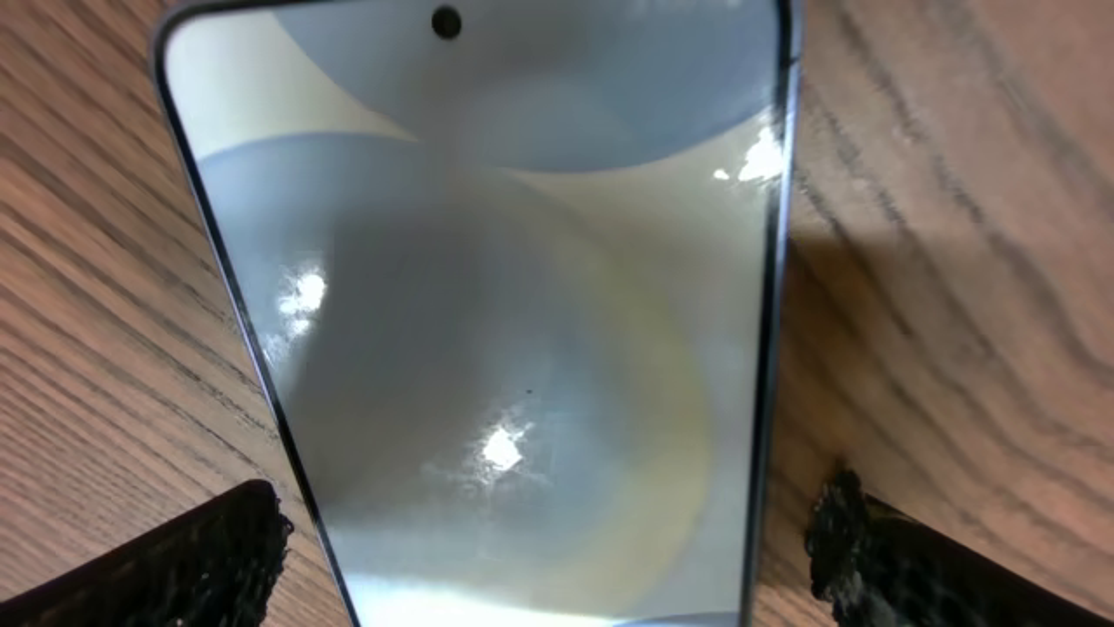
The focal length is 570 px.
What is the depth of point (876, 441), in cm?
9.2
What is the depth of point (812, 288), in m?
0.08
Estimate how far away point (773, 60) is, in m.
0.06
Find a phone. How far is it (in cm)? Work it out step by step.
Location: (505, 298)
Edge pixels: (239, 313), (777, 313)
Size in the image = 777 - 239 = 538 px
Physical size: about 7.6 cm
Distance from the camera = focal length * physical size / size in the image = 570 * 7.6 / 538 = 8.1 cm
